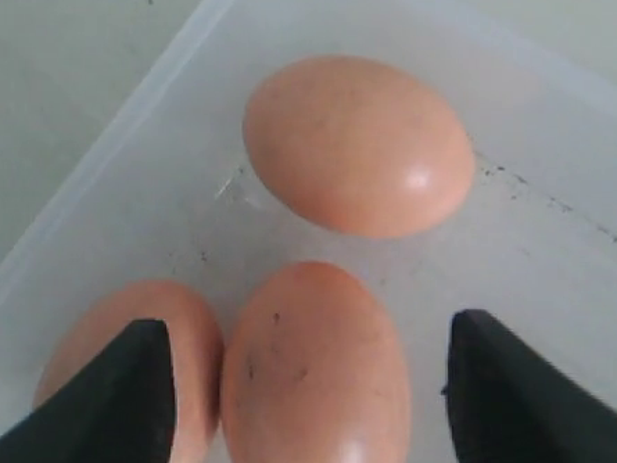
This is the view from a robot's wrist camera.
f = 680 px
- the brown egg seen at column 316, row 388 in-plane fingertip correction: right 0.1 inches, then down 0.7 inches
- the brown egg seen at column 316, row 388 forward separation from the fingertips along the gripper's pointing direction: 0.6 inches
